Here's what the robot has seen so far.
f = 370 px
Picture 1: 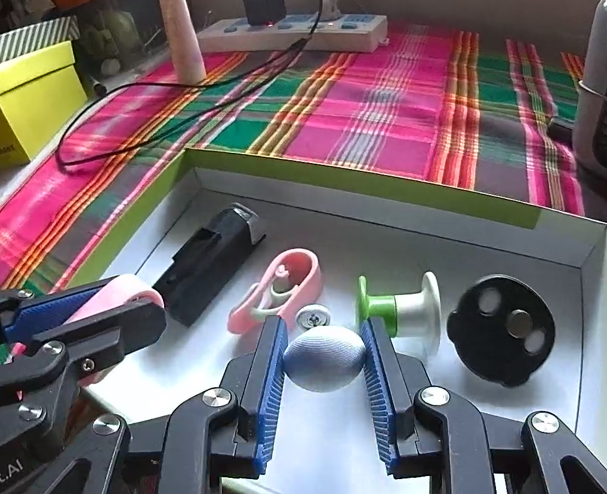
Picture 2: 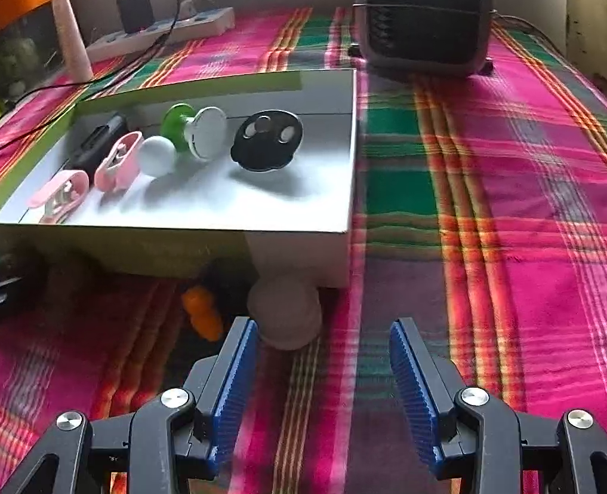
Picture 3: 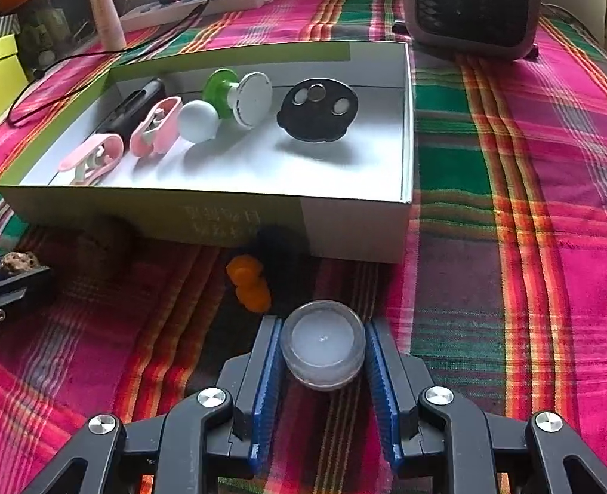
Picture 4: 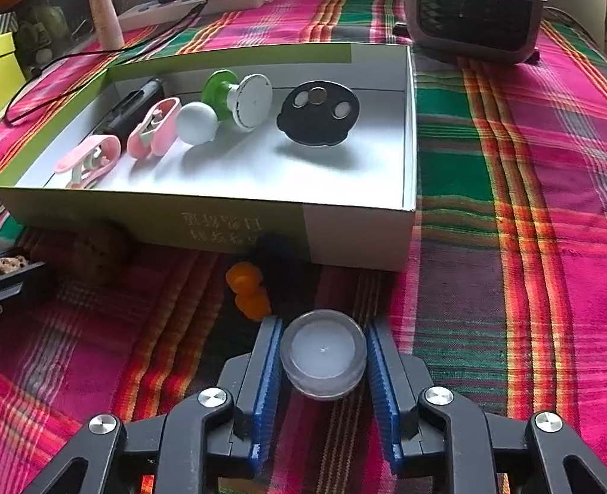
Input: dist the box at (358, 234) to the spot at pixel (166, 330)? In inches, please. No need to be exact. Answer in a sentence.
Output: The distance from the box at (358, 234) to the spot at pixel (166, 330) is 3 inches.
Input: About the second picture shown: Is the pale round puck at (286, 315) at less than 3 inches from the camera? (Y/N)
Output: N.
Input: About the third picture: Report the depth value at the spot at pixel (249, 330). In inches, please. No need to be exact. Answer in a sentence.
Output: The range from the camera to the spot at pixel (249, 330) is 5 inches.
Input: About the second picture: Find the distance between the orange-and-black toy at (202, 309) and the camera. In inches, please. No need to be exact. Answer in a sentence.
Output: The camera is separated from the orange-and-black toy at (202, 309) by 5 inches.
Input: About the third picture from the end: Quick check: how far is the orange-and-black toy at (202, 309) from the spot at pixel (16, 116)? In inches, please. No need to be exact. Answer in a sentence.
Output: The Euclidean distance from the orange-and-black toy at (202, 309) to the spot at pixel (16, 116) measures 19 inches.
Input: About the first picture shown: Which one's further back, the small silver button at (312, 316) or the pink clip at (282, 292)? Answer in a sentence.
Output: For the small silver button at (312, 316) versus the pink clip at (282, 292), the deeper object is the pink clip.
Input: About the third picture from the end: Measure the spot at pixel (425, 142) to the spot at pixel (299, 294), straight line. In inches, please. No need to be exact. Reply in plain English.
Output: Straight-line distance, the spot at pixel (425, 142) to the spot at pixel (299, 294): 6 inches.
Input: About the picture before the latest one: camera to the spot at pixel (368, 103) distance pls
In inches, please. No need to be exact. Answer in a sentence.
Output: In camera coordinates, the spot at pixel (368, 103) has a depth of 9 inches.
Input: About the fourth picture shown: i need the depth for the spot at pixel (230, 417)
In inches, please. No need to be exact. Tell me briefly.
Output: The depth of the spot at pixel (230, 417) is 3 inches.
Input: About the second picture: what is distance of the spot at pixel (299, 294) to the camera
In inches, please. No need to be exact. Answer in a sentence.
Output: The depth at the spot at pixel (299, 294) is 5 inches.
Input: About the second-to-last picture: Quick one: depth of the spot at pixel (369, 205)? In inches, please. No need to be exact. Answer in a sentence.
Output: The spot at pixel (369, 205) is at a depth of 5 inches.
